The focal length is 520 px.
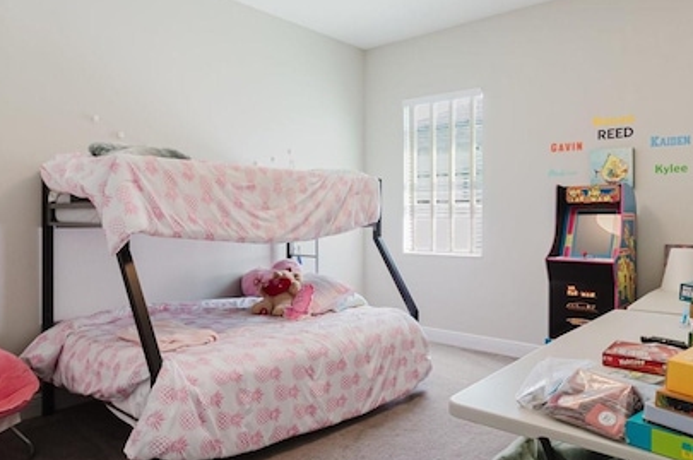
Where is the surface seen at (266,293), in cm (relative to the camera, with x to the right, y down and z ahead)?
(-51, 40, 330)

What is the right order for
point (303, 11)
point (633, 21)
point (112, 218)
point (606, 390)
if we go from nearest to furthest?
point (606, 390), point (112, 218), point (633, 21), point (303, 11)

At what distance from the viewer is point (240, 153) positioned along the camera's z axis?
13.0 ft

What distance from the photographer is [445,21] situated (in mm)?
4214

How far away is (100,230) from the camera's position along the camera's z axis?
10.6 ft

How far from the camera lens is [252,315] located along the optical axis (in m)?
3.25

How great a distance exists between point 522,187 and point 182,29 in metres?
2.75

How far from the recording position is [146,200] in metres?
2.32

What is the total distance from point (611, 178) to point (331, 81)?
2.48m

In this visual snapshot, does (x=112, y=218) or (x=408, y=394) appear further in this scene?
(x=408, y=394)

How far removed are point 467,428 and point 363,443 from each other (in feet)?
1.90

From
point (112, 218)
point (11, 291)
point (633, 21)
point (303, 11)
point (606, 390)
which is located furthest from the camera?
point (303, 11)

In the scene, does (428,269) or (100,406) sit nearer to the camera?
(100,406)

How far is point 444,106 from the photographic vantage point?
14.6 ft

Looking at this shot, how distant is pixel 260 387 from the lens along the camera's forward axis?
2393 millimetres

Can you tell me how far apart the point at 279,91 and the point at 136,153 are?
1728mm

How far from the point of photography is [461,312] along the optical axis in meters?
4.36

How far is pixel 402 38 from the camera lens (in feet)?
15.2

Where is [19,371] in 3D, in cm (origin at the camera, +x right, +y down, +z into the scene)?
(-152, 66, 243)

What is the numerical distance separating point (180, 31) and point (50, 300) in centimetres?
195

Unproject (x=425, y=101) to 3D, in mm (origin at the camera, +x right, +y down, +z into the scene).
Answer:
(698, -1138, 4552)

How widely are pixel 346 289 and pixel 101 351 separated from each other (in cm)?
160

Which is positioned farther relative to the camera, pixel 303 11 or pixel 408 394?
pixel 303 11
